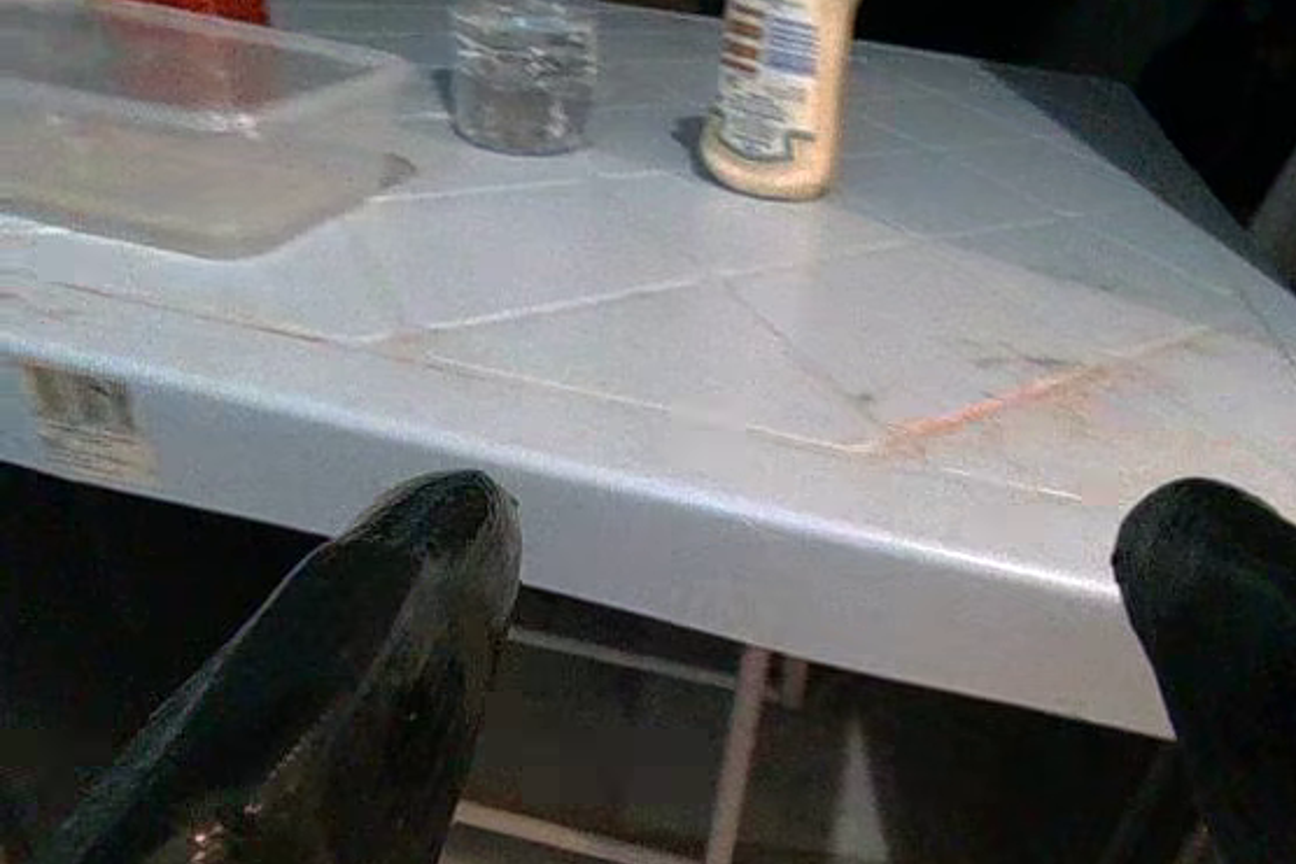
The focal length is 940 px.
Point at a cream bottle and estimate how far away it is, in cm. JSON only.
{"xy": [784, 50], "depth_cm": 36.8}
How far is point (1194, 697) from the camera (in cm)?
8.7
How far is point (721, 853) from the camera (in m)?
0.761
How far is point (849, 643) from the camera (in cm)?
22.6
